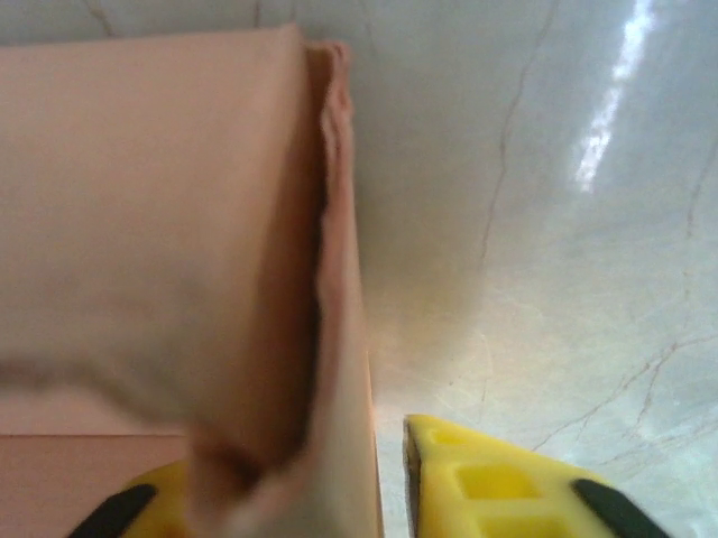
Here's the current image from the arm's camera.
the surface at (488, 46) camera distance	44mm.
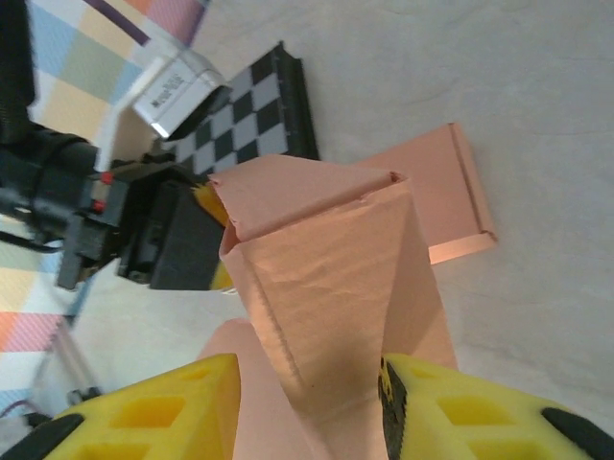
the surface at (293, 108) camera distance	447mm.
